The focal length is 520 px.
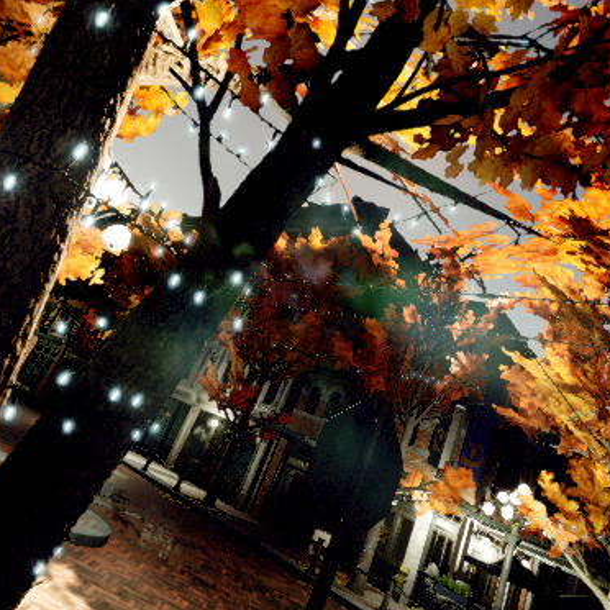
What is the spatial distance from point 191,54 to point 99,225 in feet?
152

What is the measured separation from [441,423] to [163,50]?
672 inches

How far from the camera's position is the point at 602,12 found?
177 cm

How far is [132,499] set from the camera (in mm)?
12715

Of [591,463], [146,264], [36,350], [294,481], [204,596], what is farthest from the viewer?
[36,350]

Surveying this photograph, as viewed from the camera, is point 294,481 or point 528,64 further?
point 294,481

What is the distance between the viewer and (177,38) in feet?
6.72

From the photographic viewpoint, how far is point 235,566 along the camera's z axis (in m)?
10.8

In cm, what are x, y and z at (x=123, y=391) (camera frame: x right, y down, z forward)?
(-46, 21, 133)

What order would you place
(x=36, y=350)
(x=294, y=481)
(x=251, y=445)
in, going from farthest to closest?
(x=36, y=350) → (x=251, y=445) → (x=294, y=481)

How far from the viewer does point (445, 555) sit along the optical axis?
61.2 ft

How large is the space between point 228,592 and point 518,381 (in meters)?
7.78

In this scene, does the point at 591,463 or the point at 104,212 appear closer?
the point at 104,212

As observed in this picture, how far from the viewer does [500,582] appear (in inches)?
460

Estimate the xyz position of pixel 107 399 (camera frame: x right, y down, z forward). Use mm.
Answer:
(-497, 230, 1310)

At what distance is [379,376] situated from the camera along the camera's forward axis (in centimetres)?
1540

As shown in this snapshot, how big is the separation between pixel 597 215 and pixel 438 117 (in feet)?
6.61

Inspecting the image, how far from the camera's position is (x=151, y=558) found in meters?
8.27

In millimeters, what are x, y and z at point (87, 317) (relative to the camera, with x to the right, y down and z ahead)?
(-10290, 492, 24293)

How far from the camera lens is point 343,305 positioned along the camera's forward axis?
23.3 m

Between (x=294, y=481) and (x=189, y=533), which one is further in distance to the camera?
(x=294, y=481)

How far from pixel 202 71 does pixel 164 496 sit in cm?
1646

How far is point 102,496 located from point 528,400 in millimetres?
9656
